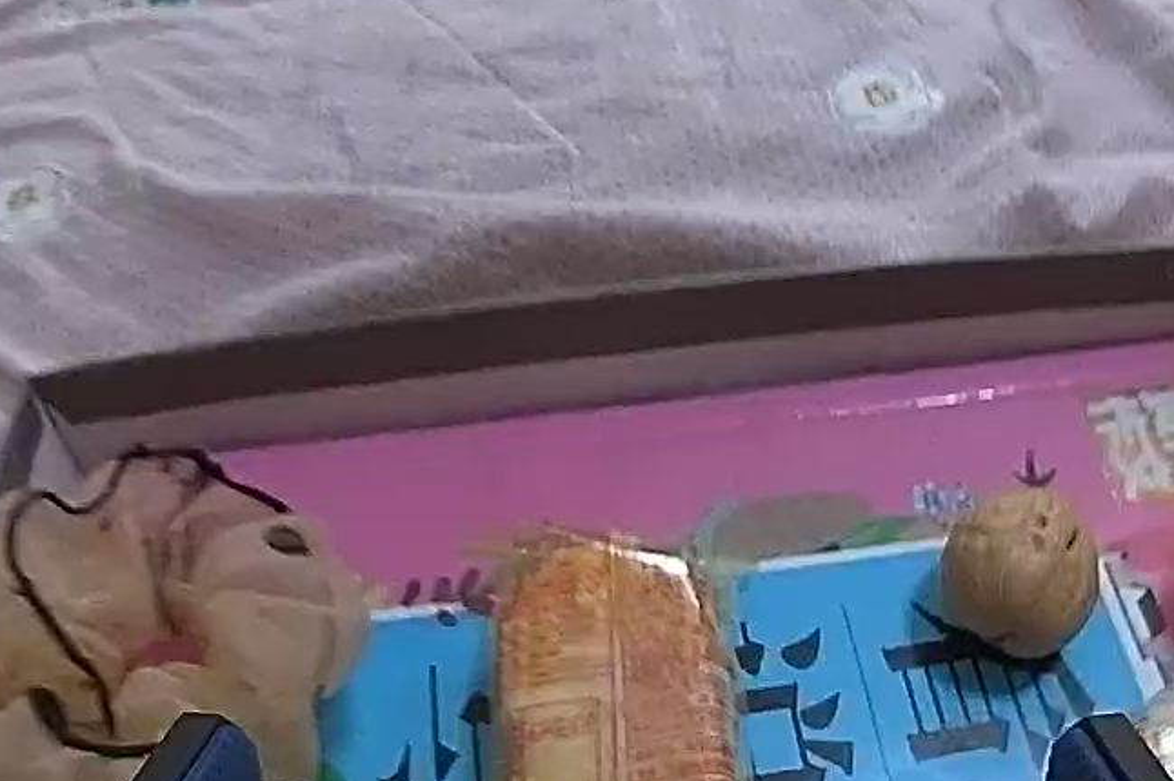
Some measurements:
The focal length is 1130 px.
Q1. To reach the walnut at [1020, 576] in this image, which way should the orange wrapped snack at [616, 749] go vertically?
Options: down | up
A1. up

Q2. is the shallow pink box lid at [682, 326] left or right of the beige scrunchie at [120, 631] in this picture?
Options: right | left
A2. right

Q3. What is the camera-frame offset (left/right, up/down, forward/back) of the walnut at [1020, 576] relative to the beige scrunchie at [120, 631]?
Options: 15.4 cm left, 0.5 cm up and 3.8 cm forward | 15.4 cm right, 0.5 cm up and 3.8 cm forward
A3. 15.4 cm right, 0.5 cm up and 3.8 cm forward

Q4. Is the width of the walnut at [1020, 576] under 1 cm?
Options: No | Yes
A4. No

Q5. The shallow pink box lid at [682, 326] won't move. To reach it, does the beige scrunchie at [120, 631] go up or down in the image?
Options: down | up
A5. up

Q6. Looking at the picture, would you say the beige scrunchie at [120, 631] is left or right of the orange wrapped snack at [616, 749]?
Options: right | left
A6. left

